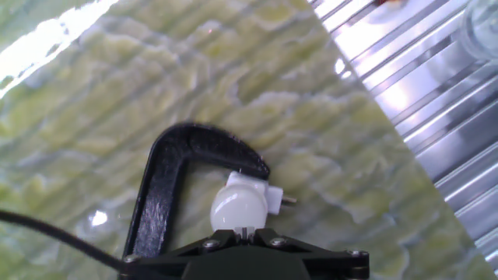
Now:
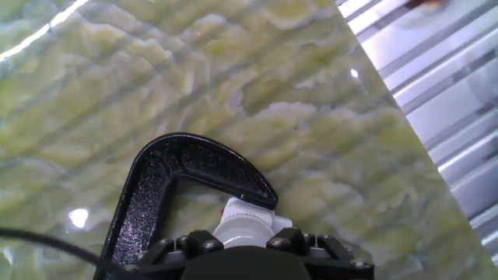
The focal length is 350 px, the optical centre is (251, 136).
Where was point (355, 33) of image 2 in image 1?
[329, 30]
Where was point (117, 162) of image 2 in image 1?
[139, 149]
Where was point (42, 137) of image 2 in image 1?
[76, 131]
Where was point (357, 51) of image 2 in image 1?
[331, 46]
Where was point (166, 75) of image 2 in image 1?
[174, 74]
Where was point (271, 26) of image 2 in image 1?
[258, 29]
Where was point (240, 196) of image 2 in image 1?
[239, 170]
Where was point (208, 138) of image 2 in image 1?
[210, 126]
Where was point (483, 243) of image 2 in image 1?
[446, 200]
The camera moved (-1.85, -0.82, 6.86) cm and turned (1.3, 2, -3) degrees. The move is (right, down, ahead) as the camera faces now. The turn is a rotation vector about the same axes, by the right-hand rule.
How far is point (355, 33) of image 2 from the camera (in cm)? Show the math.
Match in image 1: (329, 30)
Lens distortion: small
With the camera's turn undone = (329, 30) rotated by (-1.3, -2, 3) degrees = (321, 43)
Disparity in x = 321 - 355 = -34 px
Pixels from centre = 321 - 251 = 70 px
Depth = (focal length × move right - pixels from centre × move ahead) / disparity = (350 × (-1.85) - 70 × 6.86) / (-34) = (-647.5 - 480.2) / (-34) = -1127.7 / (-34) = 33.2 cm
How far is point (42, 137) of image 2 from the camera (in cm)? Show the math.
Match in image 1: (76, 131)
Lens distortion: small
With the camera's turn undone = (76, 131) rotated by (-1.3, -2, 3) degrees = (61, 129)
Disparity in x = 61 - 42 = 19 px
Pixels from centre = 61 - 251 = -190 px
Depth = (focal length × move right - pixels from centre × move ahead) / disparity = (350 × (-1.85) - (-190) × 6.86) / 19 = (-647.5 - (-1303.4)) / 19 = 655.9 / 19 = 34.5 cm
